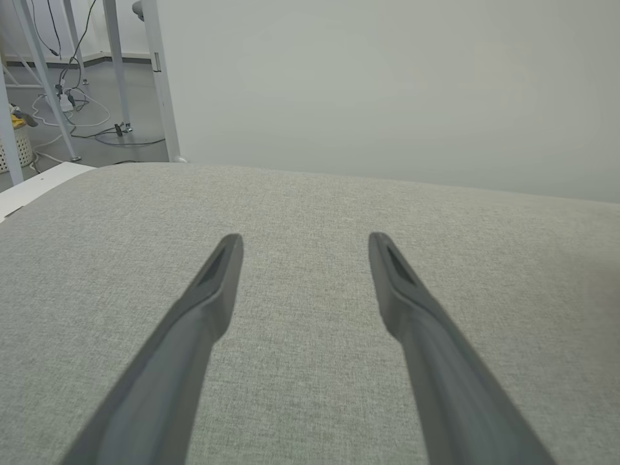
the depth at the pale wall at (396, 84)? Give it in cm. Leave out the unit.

55.1

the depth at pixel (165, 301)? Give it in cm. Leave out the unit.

22.4

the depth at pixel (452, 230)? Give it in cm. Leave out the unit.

32.1

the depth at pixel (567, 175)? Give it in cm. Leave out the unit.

61.8

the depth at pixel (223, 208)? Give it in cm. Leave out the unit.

32.5

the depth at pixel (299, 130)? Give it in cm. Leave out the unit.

62.0

